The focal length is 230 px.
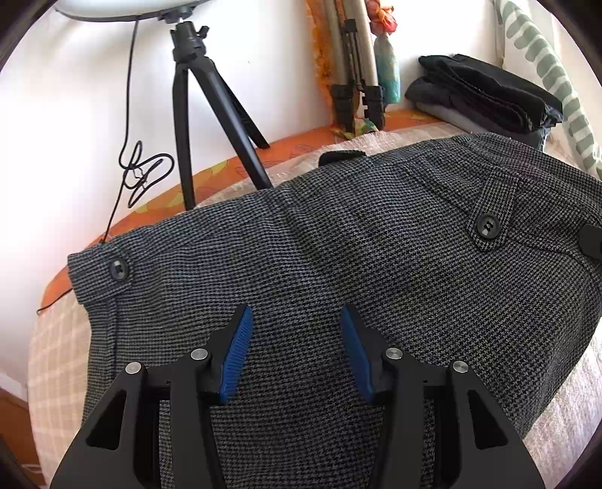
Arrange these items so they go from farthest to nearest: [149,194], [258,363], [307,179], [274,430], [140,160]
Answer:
1. [149,194]
2. [140,160]
3. [307,179]
4. [258,363]
5. [274,430]

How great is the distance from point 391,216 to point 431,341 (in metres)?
0.075

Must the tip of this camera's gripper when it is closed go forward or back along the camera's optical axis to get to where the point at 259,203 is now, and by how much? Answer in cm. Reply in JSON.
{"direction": "forward", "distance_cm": 3.1}

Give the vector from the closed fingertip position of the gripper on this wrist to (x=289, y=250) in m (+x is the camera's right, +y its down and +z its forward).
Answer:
(-0.004, -0.034, 0.007)

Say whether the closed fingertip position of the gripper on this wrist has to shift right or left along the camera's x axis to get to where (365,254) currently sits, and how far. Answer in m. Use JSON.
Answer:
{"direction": "right", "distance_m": 0.037}

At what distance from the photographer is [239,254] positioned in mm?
141

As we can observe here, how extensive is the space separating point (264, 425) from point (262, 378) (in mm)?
25

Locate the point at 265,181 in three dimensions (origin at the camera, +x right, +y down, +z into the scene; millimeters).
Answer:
(-29, -62, 206)

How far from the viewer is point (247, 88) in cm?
24.1

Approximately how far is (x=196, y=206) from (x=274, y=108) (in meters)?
0.174

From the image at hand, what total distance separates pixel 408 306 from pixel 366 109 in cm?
25.9

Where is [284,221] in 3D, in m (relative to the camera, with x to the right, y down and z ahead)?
(-0.008, -0.018, 0.149)

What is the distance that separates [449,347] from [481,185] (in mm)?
118

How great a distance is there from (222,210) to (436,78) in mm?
393

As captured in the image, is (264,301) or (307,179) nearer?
(264,301)

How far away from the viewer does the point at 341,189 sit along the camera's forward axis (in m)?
0.148

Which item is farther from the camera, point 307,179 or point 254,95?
point 254,95

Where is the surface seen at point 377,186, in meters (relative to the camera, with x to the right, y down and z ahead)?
(0.053, -0.042, 0.143)

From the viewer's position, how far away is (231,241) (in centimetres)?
14.7

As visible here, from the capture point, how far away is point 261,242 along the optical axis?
0.469ft

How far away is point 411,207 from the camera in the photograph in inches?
5.15

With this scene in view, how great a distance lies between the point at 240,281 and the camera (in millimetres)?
132

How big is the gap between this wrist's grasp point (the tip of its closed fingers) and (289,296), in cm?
1.3

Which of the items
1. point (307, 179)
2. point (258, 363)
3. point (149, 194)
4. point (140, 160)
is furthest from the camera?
point (149, 194)

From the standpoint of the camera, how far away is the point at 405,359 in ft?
0.227

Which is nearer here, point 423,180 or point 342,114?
point 423,180

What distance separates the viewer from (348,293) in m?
0.118
